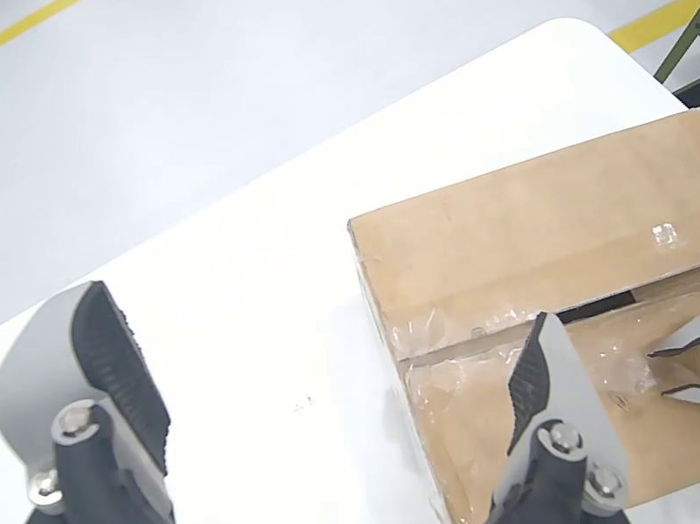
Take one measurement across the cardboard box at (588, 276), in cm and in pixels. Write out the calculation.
Actual size ≈ 23.9 cm
Edges: (549, 154), (660, 494)
Size in pixels = sqrt((660 - 549)^2 + (494 - 154)^2) = 358 px
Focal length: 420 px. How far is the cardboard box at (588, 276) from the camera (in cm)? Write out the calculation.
Depth = focal length * actual size / size in pixels = 420 * 23.9 / 358 = 28.0 cm
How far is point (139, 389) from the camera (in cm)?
10.0
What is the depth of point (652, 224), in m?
0.282
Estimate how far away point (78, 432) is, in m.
0.071
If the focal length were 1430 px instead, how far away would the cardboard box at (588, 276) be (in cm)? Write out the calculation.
Depth = focal length * actual size / size in pixels = 1430 * 23.9 / 358 = 95.5 cm
